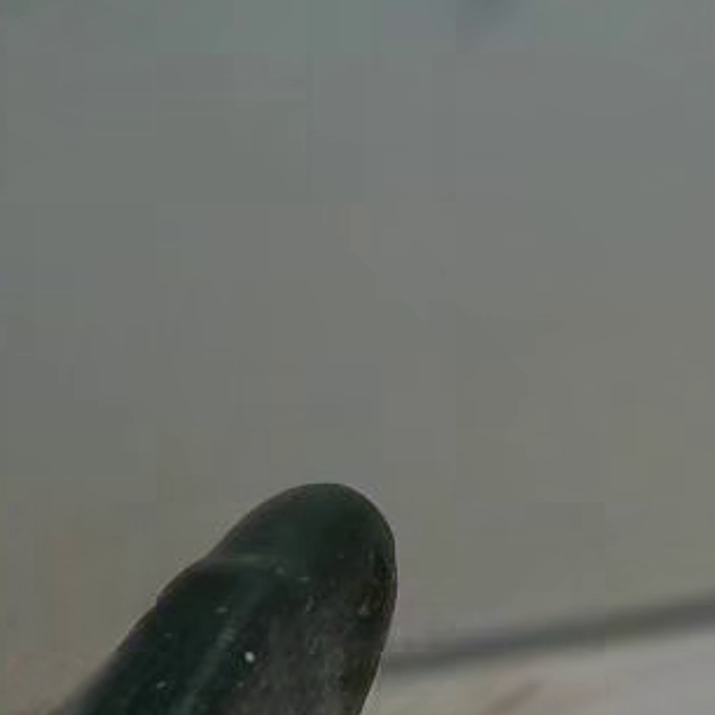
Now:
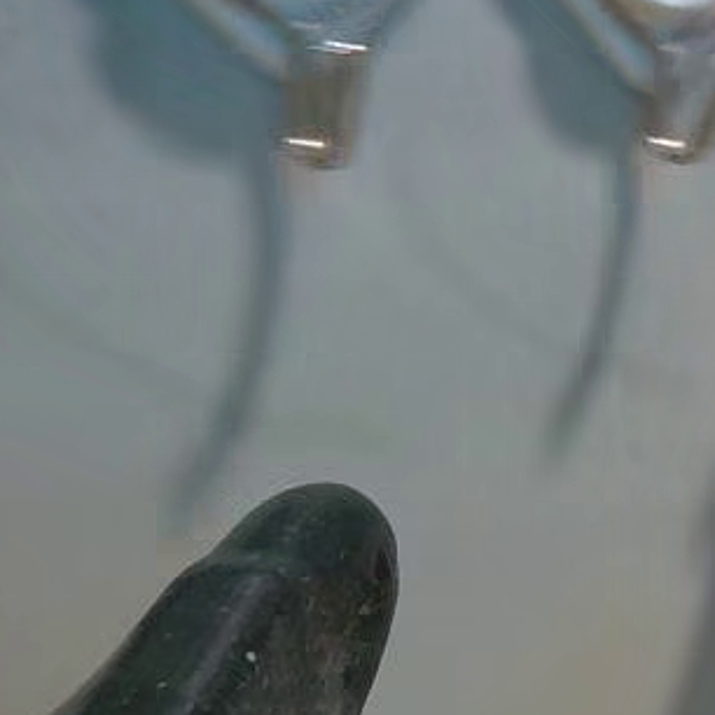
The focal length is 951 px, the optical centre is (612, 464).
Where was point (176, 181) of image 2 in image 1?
out of view
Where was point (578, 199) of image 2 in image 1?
out of view
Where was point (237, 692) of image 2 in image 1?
on the gripper
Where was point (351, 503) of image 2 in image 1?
on the gripper
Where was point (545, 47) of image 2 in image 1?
out of view
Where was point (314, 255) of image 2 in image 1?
out of view
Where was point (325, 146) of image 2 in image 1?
out of view
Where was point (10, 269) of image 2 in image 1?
out of view
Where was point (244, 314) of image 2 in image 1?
out of view
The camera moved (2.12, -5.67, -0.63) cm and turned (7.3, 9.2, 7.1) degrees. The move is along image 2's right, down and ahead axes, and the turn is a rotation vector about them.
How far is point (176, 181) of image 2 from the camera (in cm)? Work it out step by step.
In image 1: out of view, so can't triangulate
Depth: about 13.1 cm
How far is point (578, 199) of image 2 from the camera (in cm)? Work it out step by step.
In image 1: out of view, so can't triangulate
Depth: about 16.2 cm
